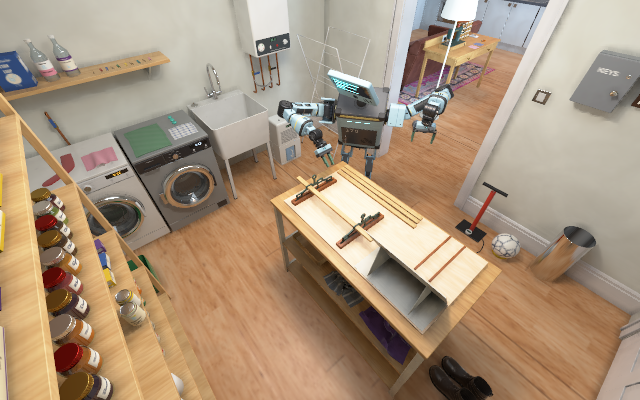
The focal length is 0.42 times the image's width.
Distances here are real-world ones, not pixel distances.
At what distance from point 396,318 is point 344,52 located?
288.2 cm

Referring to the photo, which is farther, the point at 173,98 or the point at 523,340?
the point at 173,98

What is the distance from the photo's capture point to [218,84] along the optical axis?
8.360 feet

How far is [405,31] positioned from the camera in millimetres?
2569

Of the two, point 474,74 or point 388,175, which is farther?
point 474,74

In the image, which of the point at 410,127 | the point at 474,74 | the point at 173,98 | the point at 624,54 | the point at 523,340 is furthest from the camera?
the point at 474,74

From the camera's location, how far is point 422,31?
23.769ft

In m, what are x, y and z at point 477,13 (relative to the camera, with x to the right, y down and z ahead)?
(3.471, -4.111, 6.228)

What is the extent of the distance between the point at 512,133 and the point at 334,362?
2.157 meters

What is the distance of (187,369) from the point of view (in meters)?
1.452

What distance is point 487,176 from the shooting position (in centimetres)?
252.0

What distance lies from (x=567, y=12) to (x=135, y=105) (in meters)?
3.164

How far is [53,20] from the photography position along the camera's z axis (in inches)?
73.80

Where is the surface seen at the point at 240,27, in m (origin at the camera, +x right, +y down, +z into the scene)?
(-0.727, -1.577, 2.584)

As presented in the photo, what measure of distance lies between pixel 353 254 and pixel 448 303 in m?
0.499

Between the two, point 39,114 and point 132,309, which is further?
point 39,114

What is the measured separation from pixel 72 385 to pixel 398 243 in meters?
1.364

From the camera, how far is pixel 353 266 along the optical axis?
4.774 feet

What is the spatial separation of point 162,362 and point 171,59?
7.732 ft

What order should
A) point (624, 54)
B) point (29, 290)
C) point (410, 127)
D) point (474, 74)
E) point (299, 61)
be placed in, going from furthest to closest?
point (474, 74) → point (410, 127) → point (299, 61) → point (624, 54) → point (29, 290)

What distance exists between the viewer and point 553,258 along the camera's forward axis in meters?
2.170

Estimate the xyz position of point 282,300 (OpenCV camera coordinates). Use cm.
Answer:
(-29.6, 79.2, 222.8)

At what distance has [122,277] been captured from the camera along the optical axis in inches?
55.22
